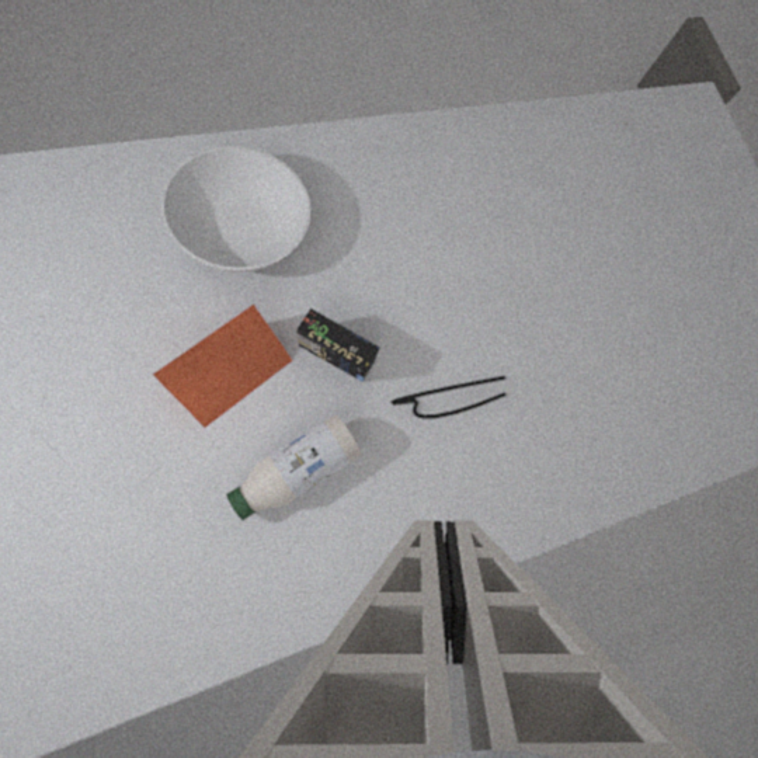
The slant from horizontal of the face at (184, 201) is 55 degrees.
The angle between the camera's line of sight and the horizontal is 74 degrees.
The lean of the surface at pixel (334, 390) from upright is 90 degrees.
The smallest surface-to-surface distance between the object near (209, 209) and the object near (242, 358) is 4 cm.
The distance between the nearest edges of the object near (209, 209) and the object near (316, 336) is 6 cm.
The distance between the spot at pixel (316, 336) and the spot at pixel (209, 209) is 21 cm.
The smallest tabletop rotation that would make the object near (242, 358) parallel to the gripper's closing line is 44 degrees.
